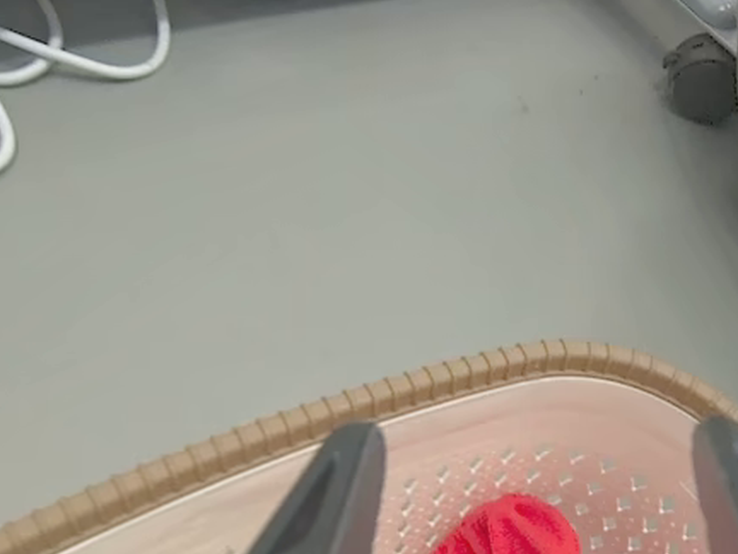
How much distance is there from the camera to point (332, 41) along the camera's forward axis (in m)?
0.630

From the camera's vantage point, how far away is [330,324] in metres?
0.470

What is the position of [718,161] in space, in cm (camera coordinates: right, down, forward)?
(25.3, -8.7, 58.4)

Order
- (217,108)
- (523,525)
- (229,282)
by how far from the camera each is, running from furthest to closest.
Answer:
(217,108) > (229,282) > (523,525)

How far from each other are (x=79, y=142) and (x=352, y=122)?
0.528 ft

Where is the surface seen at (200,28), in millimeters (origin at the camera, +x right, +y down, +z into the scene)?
(-107, -165, 624)

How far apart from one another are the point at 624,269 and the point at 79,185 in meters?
0.319

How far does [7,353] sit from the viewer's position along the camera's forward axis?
0.448 meters

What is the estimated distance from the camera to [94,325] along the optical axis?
461mm

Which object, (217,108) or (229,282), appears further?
(217,108)

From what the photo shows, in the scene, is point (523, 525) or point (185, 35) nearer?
point (523, 525)

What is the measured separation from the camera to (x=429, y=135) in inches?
22.66

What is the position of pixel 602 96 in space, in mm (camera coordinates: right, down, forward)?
(174, -136, 621)

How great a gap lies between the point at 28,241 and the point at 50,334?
6.3 cm

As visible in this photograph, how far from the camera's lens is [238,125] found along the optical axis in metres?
0.565

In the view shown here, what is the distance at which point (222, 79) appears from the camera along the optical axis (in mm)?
592

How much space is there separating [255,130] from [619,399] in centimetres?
35.3

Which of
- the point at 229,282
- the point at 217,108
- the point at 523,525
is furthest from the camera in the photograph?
the point at 217,108

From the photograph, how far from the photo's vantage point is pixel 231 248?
0.500m

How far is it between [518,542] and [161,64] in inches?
17.06

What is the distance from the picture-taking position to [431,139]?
0.573 metres

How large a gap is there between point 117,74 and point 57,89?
35 millimetres
